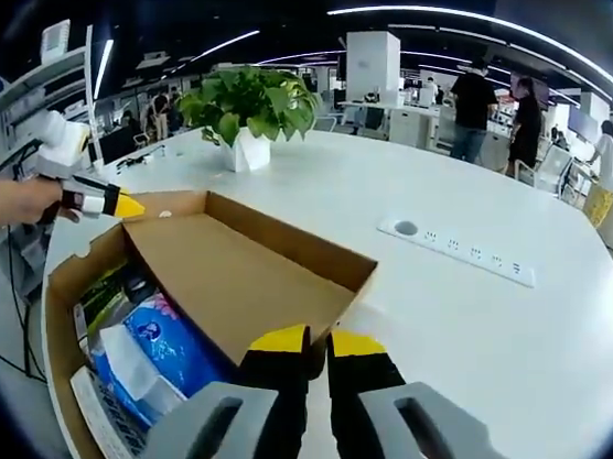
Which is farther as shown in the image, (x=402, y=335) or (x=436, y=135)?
(x=436, y=135)

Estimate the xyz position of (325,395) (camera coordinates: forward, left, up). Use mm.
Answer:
(165, -15, -146)

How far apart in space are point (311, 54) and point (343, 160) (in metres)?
6.194

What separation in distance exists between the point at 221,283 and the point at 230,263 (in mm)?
39

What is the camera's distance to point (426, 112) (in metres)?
2.424

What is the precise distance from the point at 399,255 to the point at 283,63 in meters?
7.028

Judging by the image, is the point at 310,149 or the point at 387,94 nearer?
the point at 310,149

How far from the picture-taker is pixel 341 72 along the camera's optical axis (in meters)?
4.696

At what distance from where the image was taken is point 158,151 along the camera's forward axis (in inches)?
35.30

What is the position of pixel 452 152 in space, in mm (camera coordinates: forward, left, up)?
(2209, -1691, 900)

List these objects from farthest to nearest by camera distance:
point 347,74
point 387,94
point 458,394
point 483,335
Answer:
point 347,74 > point 387,94 > point 483,335 > point 458,394

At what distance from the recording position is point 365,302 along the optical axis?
25.2 cm

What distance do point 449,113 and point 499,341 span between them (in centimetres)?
277.8

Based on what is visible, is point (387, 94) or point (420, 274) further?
point (387, 94)

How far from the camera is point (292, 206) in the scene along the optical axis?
0.439 metres

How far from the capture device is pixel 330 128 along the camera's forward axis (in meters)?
2.958

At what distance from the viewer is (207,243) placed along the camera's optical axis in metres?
0.261

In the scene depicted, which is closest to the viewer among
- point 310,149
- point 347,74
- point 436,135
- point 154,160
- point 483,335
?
point 483,335

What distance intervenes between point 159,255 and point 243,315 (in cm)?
11.8

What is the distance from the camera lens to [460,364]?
0.167 metres

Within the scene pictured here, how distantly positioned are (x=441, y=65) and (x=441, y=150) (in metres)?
4.362

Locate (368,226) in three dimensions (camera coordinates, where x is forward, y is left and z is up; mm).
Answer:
(376, -103, 5)

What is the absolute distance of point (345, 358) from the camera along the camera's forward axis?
0.082 meters
